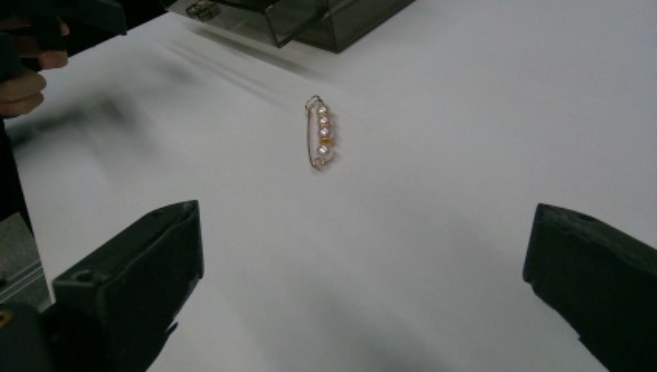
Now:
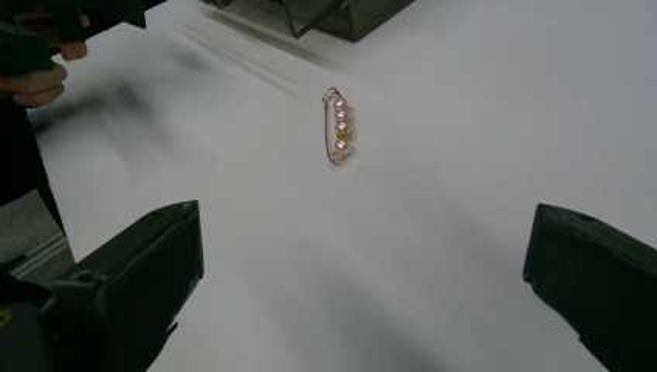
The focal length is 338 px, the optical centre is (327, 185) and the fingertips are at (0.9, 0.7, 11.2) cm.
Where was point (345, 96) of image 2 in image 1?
[328, 103]
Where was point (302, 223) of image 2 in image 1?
[284, 230]
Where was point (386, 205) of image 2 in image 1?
[371, 209]
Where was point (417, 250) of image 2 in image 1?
[405, 254]
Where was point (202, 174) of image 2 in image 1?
[182, 183]
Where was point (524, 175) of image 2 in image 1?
[518, 178]
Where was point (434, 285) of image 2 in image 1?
[424, 290]
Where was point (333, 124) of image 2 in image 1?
[316, 131]
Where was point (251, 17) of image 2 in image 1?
[235, 30]
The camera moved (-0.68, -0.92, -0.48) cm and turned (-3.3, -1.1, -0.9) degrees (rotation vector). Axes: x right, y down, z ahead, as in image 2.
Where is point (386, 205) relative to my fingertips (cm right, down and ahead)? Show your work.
Same point in image 1: (371, 209)
Lens distortion: small
Corrected for the turn = (371, 209) rotated by (3.3, 1.1, 0.9) degrees = (377, 190)
Disparity in y = 190 - 205 = -15 px
Pixels from centre = 190 - 185 = 5 px
Depth = (focal length * move down - pixels from centre * move ahead) / disparity = (338 * (-0.92) - 5 * (-0.48)) / (-15) = (-310.96 - (-2.4)) / (-15) = -308.56 / (-15) = 20.6 cm
Right of the camera = (x - centre x) * depth / focal length = (386 - 327) * 20.6 / 338 = 3.6 cm
Down from the camera = (y - centre y) * depth / focal length = (205 - 185) * 20.6 / 338 = 1.2 cm
Offset = (right, down, depth) - fingertips = (3.6, 1.2, 20.6) - (0.9, 0.7, 11.2) = (2.7, 0.5, 9.4) cm
Between the fingers? no
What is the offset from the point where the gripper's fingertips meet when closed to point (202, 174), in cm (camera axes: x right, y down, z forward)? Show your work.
Same point in image 1: (182, 183)
Lens distortion: small
Corrected for the turn = (182, 183) rotated by (3.3, 1.1, 0.9) degrees = (190, 161)
Disparity in y = 161 - 174 = -13 px
Pixels from centre = 161 - 185 = -24 px
Depth = (focal length * move down - pixels from centre * move ahead) / disparity = (338 * (-0.92) - (-24) * (-0.48)) / (-13) = (-310.96 - 11.52) / (-13) = -322.48 / (-13) = 24.8 cm
Right of the camera = (x - centre x) * depth / focal length = (202 - 327) * 24.8 / 338 = -9.2 cm
Down from the camera = (y - centre y) * depth / focal length = (174 - 185) * 24.8 / 338 = -0.8 cm
Offset = (right, down, depth) - fingertips = (-9.2, -0.8, 24.8) - (0.9, 0.7, 11.2) = (-10.1, -1.5, 13.6) cm
Between the fingers? no
